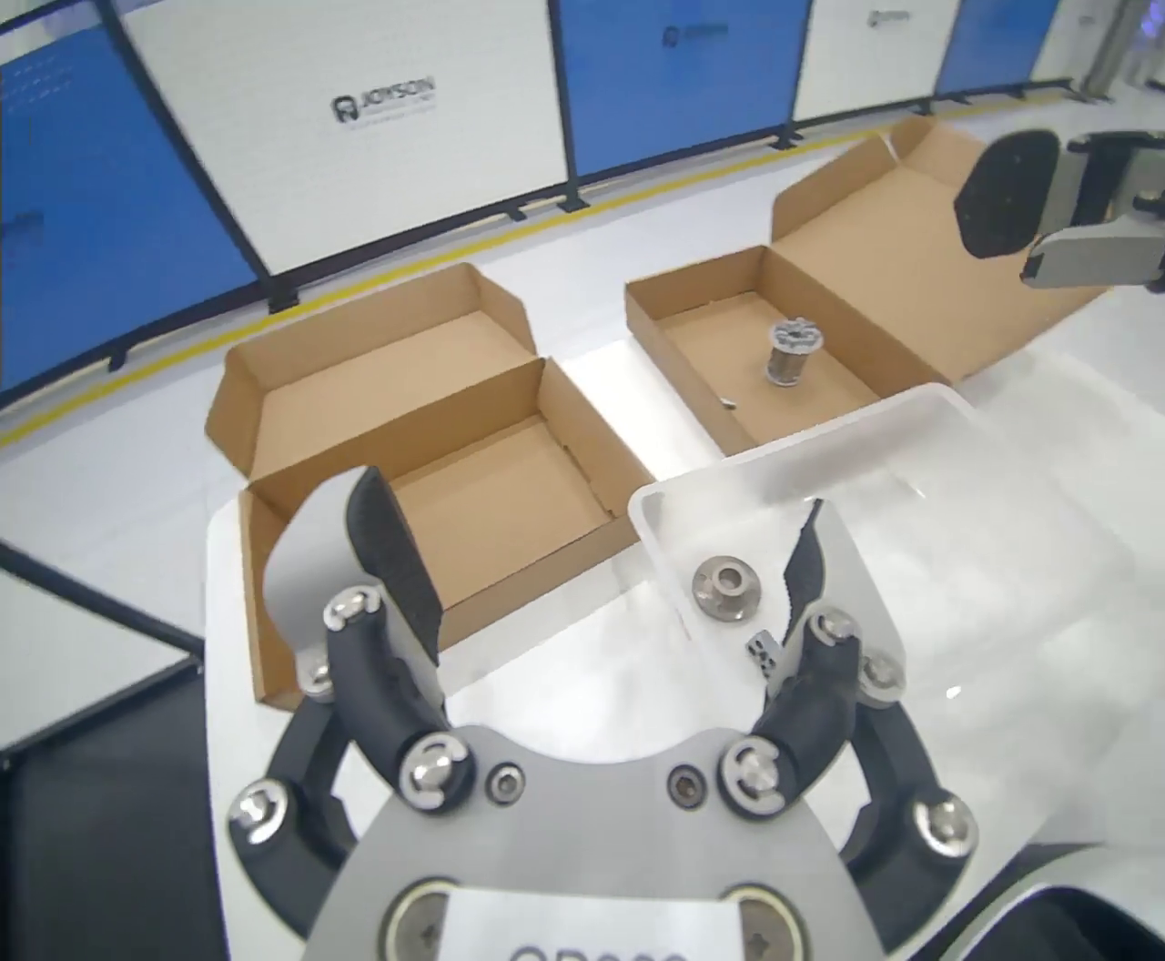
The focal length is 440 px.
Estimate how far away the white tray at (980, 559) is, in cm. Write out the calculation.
True size ≈ 21.7 cm
Edges: (837, 418), (935, 686)
Apparent size = √((935 − 837)² + (686 − 418)²) = 285 px
Distance from the camera = focal length × true size ÷ apparent size = 440 × 21.7 ÷ 285 = 33.5 cm
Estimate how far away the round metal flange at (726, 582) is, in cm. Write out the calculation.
True size ≈ 5.4 cm
Edges: (726, 555), (726, 622)
Apparent size = 622 − 555 = 67 px
Distance from the camera = focal length × true size ÷ apparent size = 440 × 5.4 ÷ 67 = 35.5 cm
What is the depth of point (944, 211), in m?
0.48
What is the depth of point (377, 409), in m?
0.45
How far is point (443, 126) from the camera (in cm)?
156.2
